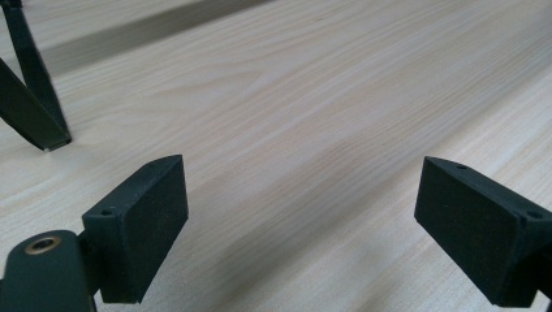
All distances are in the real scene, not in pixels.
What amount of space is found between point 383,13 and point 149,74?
0.183 m

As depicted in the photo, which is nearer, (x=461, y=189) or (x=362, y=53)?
(x=461, y=189)

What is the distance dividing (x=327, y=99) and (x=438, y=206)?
95 mm

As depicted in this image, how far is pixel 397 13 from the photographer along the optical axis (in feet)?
0.733

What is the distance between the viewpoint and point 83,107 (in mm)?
154

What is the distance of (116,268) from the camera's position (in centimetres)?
6.3

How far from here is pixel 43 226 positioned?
112 millimetres

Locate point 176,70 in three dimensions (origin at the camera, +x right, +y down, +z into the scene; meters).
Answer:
(-0.061, -0.053, 0.174)

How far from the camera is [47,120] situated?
126 mm

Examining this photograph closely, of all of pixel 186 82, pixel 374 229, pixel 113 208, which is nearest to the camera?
pixel 113 208

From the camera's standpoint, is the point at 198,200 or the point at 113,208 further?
the point at 198,200

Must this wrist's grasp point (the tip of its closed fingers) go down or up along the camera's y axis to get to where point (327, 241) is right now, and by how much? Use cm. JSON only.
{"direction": "down", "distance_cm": 2.8}

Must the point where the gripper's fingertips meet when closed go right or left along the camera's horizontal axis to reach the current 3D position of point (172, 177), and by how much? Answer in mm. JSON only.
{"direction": "left", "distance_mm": 41}

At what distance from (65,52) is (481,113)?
0.854ft

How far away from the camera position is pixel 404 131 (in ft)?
0.489

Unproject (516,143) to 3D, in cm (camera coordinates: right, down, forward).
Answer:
(12.5, -0.6, 14.4)

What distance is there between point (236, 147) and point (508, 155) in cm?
13.6

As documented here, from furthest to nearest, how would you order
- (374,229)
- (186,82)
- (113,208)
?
(186,82), (374,229), (113,208)

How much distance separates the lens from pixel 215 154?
0.139 meters

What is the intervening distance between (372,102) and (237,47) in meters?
0.096

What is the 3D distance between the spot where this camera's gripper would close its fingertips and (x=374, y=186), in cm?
4.0

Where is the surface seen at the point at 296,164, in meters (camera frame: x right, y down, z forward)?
(0.010, 0.004, 0.136)

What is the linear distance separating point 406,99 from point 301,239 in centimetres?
10.7

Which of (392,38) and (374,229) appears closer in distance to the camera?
(374,229)

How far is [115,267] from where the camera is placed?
0.206ft

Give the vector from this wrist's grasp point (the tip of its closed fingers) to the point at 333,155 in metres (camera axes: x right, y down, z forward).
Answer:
(0.019, -0.007, 0.027)

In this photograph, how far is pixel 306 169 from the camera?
134 mm
